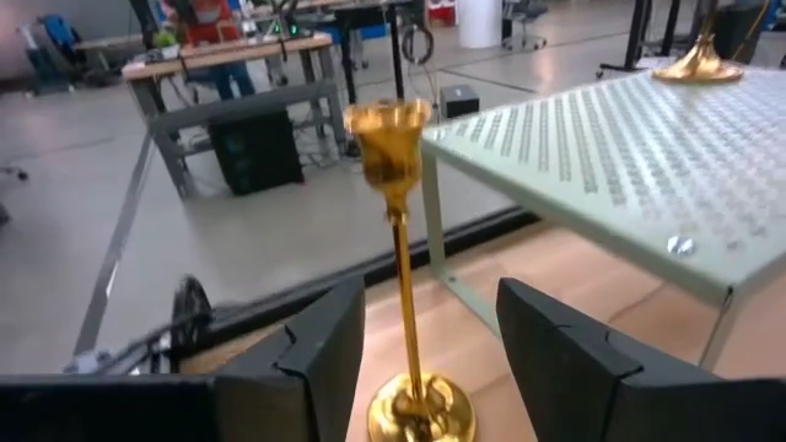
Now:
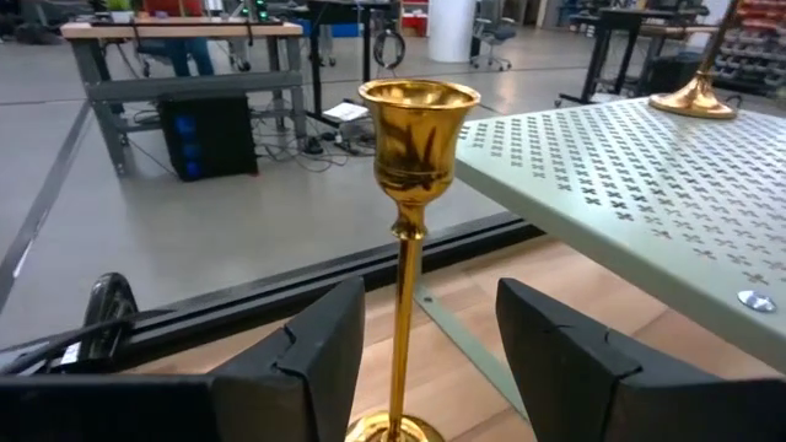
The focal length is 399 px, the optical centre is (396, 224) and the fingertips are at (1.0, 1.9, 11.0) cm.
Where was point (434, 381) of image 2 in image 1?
[457, 348]
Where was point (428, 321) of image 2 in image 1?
[451, 298]
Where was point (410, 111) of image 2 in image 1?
[381, 132]
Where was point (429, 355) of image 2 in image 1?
[453, 327]
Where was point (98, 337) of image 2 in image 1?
[183, 327]
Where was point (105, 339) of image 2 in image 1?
[188, 328]
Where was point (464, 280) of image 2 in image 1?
[486, 260]
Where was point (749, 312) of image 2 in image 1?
[675, 257]
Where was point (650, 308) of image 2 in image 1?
[652, 281]
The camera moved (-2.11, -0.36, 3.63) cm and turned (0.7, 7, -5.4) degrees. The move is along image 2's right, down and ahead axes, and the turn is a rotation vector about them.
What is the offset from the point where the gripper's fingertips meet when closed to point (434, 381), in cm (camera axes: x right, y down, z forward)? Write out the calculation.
Same point in image 1: (457, 348)
Lens distortion: small
Without the rotation = (457, 348) rotated by (-0.7, -7, 5.4) degrees = (396, 355)
Disparity in x = 396 - 434 = -38 px
Pixels from centre = 396 - 396 = 0 px
Depth = (focal length × move right - pixels from centre × move ahead) / disparity = (399 × (-2.11) - 0 × 3.63) / (-38) = (-841.89 - 0) / (-38) = -841.89 / (-38) = 22.2 cm
Right of the camera = (x - centre x) × depth / focal length = (434 - 396) × 22.2 / 399 = 2.1 cm
Down from the camera = (y - centre y) × depth / focal length = (381 - 224) × 22.2 / 399 = 8.7 cm
From the fingertips = (right, down, depth) - fingertips = (2.1, 8.7, 22.2) - (1.0, 1.9, 11.0) = (1.1, 6.8, 11.2) cm
Would the fingertips close on that exact spot? no
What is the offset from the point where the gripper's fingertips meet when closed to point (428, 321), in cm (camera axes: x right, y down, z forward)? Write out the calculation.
Same point in image 1: (451, 298)
Lens distortion: small
Without the rotation = (451, 298) rotated by (-0.7, -7, 5.4) degrees = (395, 305)
Disparity in x = 395 - 428 = -33 px
Pixels from centre = 395 - 396 = -1 px
Depth = (focal length × move right - pixels from centre × move ahead) / disparity = (399 × (-2.11) - (-1) × 3.63) / (-33) = (-841.89 - (-3.63)) / (-33) = -838.26 / (-33) = 25.4 cm
Right of the camera = (x - centre x) × depth / focal length = (428 - 396) × 25.4 / 399 = 2.0 cm
Down from the camera = (y - centre y) × depth / focal length = (321 - 224) × 25.4 / 399 = 6.2 cm
From the fingertips = (right, down, depth) - fingertips = (2.0, 6.2, 25.4) - (1.0, 1.9, 11.0) = (1.0, 4.3, 14.4) cm
Would the fingertips close on that exact spot? no
